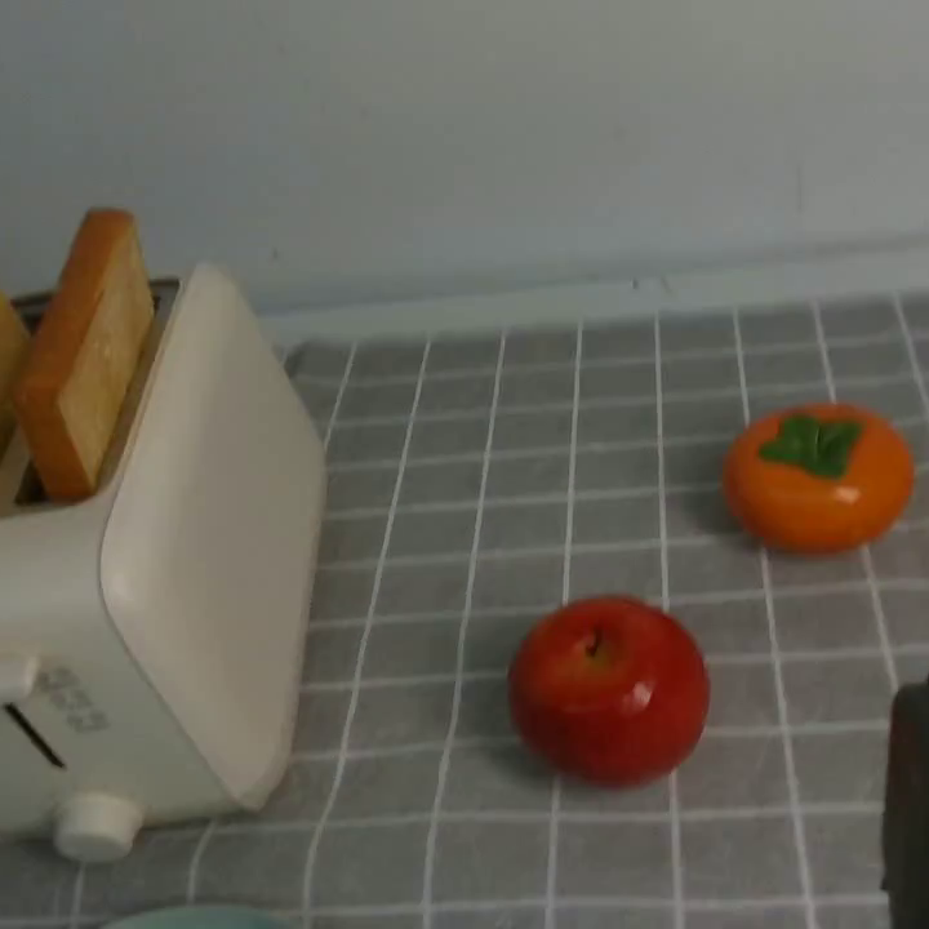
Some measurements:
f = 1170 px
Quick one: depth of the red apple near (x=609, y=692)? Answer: 436mm from the camera.
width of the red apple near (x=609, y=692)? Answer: The red apple near (x=609, y=692): about 78mm.
